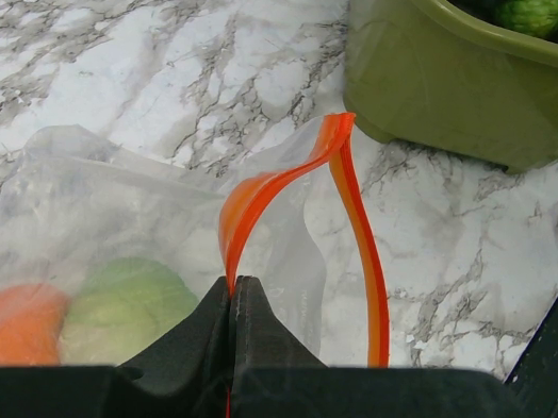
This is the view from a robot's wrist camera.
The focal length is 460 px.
**Question:** What is the distance between the camera and the point at column 313, row 105? [cm] Tell me briefly.
**Answer:** 46.5cm.

**Question:** Between the point at column 226, row 304 and the point at column 531, row 344, which is nearer the lens? Tell me briefly.
**Answer:** The point at column 226, row 304, it seems.

**Question:** checking depth order, the point at column 335, row 315 or the point at column 295, row 50 nearer the camera? Tell me briefly.
**Answer:** The point at column 335, row 315 sits closer.

**Question:** Estimate, in the real 3D scene, the distance from the point at column 335, row 315 to the point at column 313, row 105. [cm] Tell me briefly.
**Answer:** That's roughly 20.8cm.

